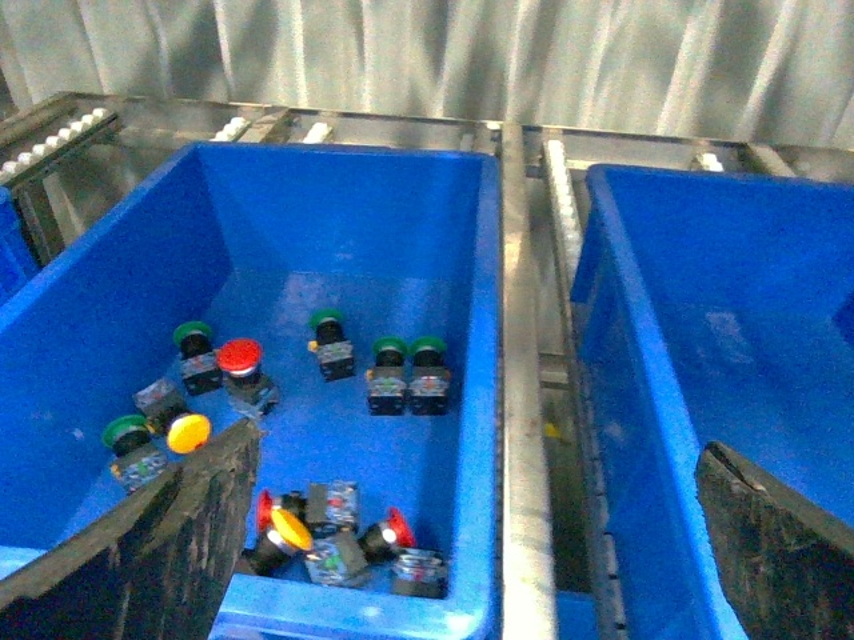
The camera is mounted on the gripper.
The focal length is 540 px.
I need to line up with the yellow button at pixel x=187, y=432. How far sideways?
22.2 centimetres to the left
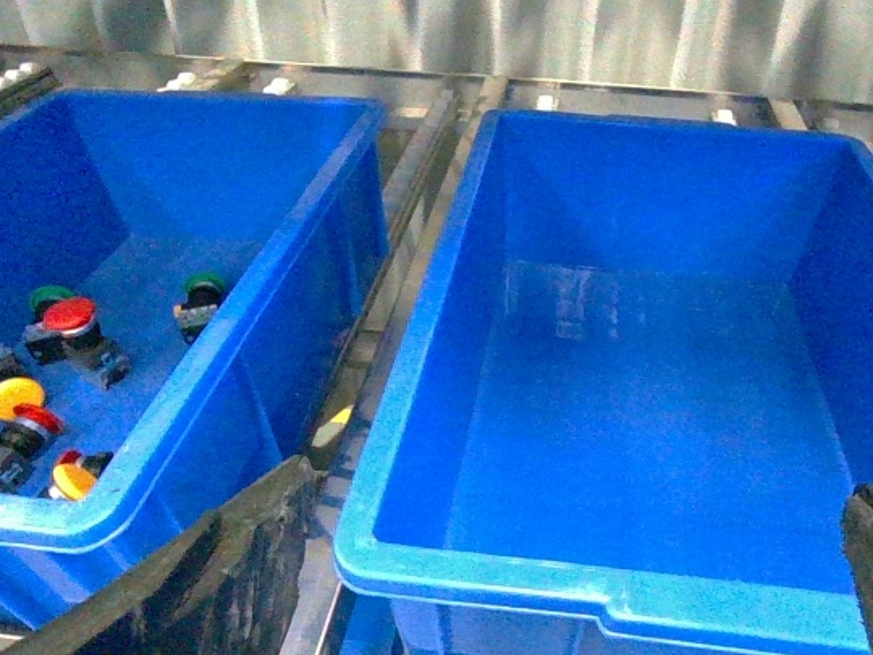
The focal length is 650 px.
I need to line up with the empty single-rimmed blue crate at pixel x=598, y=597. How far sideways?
2.3 centimetres to the right
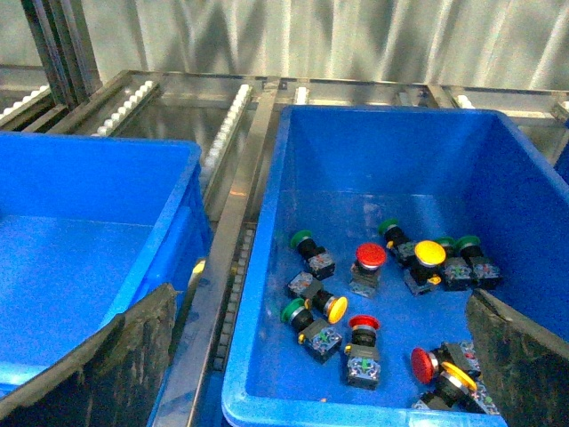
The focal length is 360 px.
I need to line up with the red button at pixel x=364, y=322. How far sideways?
9.1 centimetres to the right
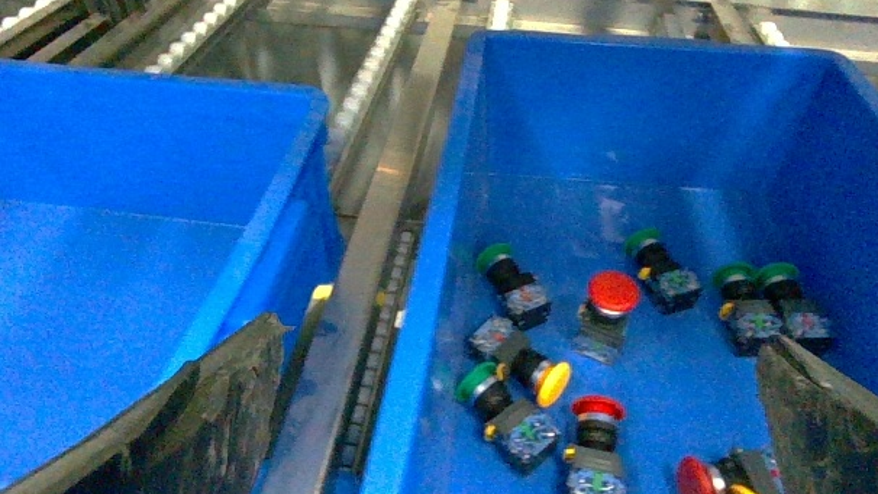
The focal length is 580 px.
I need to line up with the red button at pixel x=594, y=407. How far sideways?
8.0 centimetres to the right
